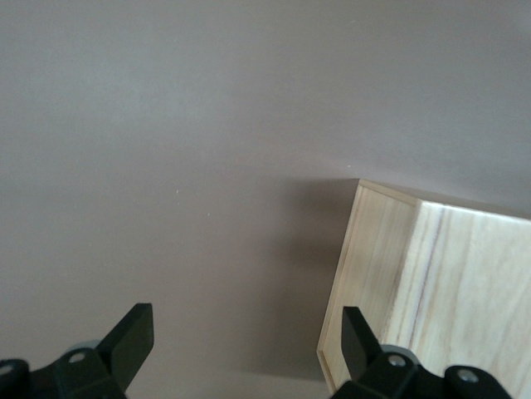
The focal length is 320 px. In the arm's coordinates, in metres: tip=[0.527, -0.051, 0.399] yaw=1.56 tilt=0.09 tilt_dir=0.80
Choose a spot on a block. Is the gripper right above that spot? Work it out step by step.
Block: pixel (434, 268)
Spot straight below the gripper: (248, 204)
Offset right in the picture ≈ 0.220 m
Offset up in the picture ≈ -0.051 m
Picture right, in the arm's axes = (cos(yaw), sin(yaw)) = (cos(1.56), sin(1.56)) = (0.011, 1.000)
Picture up, in the arm's axes = (-sin(yaw), cos(yaw)) = (-1.000, 0.011)
Move = offset right × picture right + offset up × picture up = 0.220 × (0.011, 1.000) + (-0.051) × (-1.000, 0.011) = (0.053, 0.219) m
New position = tip + move = (0.527, -0.051) + (0.053, 0.219) = (0.580, 0.168) m
Length of the move = √(0.053² + 0.219²) = 0.225 m
Lined up (within 0.02 m)? 0.225 ≥ 0.02, so no
